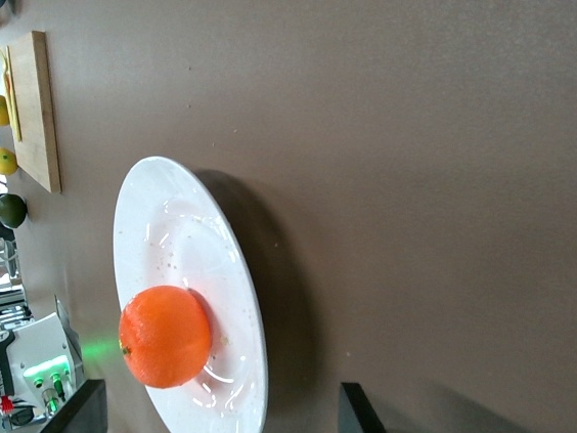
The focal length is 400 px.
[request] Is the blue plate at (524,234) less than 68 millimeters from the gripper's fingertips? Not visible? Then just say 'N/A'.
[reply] N/A
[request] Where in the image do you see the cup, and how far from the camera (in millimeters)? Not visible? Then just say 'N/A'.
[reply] N/A
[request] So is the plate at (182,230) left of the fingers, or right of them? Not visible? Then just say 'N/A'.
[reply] left
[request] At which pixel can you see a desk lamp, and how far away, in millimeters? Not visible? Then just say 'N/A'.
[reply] N/A
